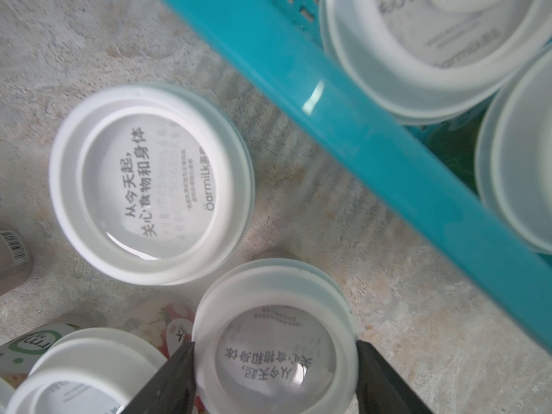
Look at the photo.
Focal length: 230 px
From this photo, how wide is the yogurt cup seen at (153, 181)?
7.1 centimeters.
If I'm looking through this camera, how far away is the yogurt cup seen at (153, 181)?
8.7 centimeters.
